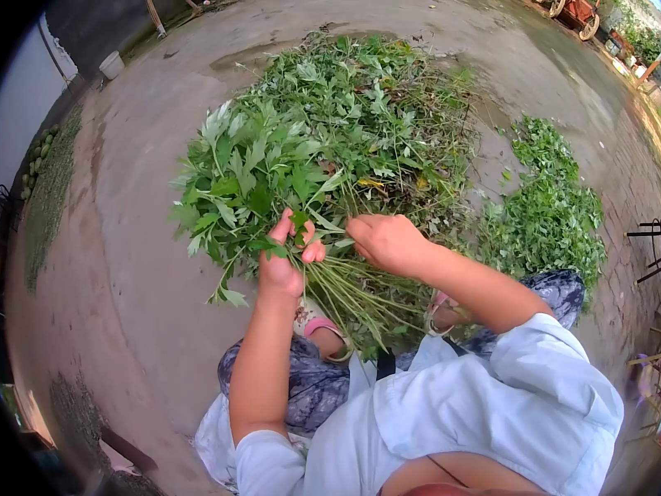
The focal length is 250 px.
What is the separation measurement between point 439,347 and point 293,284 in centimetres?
26.6

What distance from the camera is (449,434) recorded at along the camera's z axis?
17.5cm

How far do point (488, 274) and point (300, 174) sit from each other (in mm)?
260

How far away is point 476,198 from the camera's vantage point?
0.834 m

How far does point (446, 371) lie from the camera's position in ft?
0.807

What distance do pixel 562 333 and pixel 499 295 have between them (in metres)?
0.112

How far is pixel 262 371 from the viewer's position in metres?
0.284

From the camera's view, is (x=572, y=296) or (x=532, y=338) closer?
(x=532, y=338)

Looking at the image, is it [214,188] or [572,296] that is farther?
[572,296]

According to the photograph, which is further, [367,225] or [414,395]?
[367,225]

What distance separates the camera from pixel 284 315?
1.019ft

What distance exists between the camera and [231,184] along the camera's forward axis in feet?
0.757

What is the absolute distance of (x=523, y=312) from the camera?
0.817 feet

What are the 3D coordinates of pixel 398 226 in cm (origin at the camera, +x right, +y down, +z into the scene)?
(8.7, -2.8, 31.6)

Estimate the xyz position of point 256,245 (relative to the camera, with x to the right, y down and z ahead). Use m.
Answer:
(-0.078, -0.002, 0.262)

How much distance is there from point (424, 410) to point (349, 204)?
0.388m

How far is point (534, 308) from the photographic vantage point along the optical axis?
0.843 ft

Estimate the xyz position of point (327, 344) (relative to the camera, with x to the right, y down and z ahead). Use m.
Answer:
(-0.013, 0.274, 0.685)

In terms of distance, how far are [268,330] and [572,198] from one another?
4.311 ft

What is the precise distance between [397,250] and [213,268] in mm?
764

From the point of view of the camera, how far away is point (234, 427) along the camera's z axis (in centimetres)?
27.0
